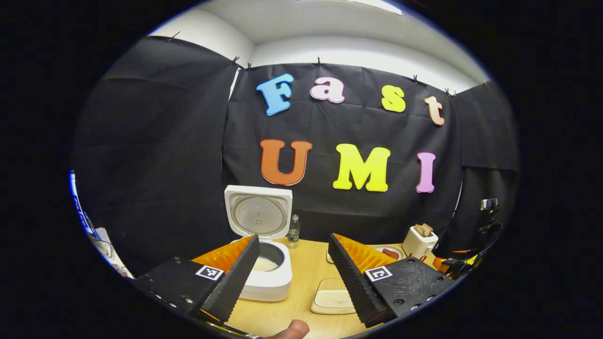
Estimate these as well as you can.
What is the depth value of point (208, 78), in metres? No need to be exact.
0.61 m
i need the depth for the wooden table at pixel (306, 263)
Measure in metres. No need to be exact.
0.53 m
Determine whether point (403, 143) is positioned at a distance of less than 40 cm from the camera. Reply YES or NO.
NO
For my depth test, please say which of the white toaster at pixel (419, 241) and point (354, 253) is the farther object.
the white toaster at pixel (419, 241)
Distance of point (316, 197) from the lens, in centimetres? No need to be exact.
81 cm
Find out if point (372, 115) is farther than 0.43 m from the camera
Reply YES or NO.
YES
